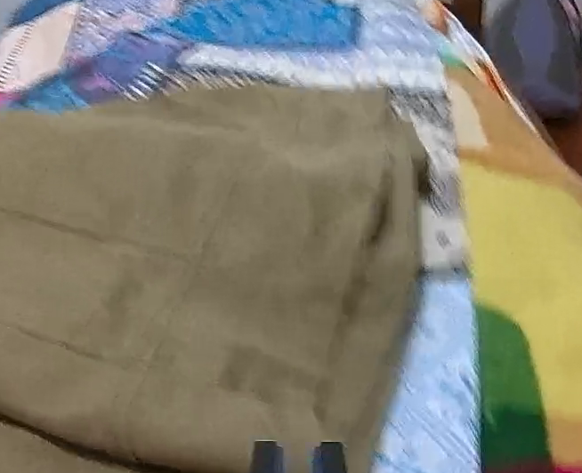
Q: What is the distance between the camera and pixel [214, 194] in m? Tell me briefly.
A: 0.237 meters, roughly.
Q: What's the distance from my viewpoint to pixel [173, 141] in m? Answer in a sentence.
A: It's about 0.254 meters away.
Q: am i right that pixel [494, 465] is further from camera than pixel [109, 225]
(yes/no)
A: No
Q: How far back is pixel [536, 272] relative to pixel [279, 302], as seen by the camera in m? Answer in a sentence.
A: The gap is 0.049 meters.
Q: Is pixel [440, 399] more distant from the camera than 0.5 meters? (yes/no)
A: No
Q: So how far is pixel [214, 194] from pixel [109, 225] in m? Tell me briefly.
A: Straight line: 0.047 meters.
